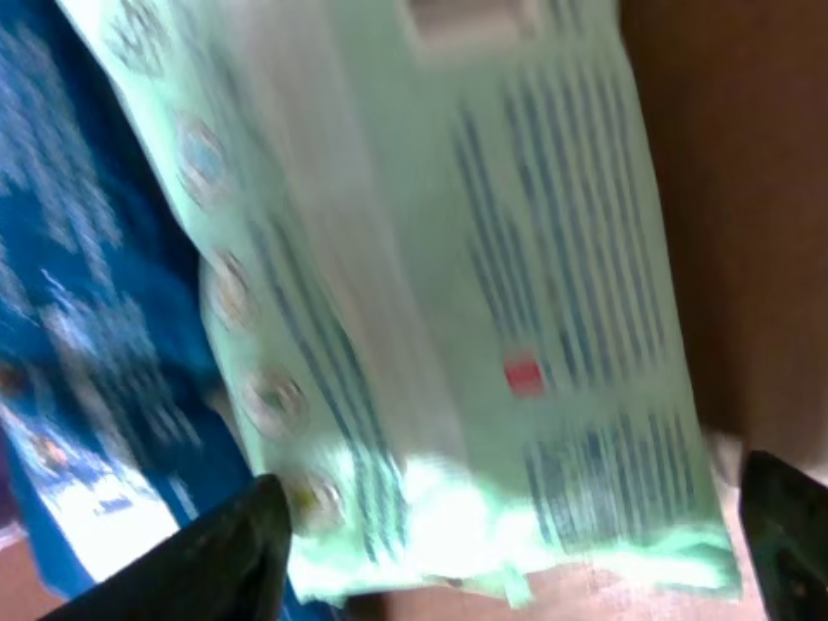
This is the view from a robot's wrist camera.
- left/right shift for the pale green packet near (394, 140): Left: 1.3 centimetres.
